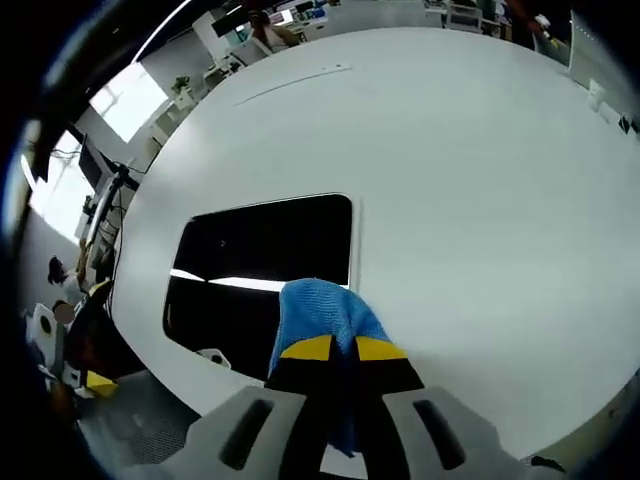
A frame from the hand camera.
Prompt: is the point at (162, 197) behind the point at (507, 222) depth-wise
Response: Yes.

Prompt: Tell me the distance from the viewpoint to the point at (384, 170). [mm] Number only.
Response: 176

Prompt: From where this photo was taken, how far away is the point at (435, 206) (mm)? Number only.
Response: 148

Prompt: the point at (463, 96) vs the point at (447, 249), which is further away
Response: point at (463, 96)

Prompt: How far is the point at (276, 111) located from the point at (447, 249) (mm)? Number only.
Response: 326

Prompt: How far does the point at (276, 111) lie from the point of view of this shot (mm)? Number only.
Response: 294

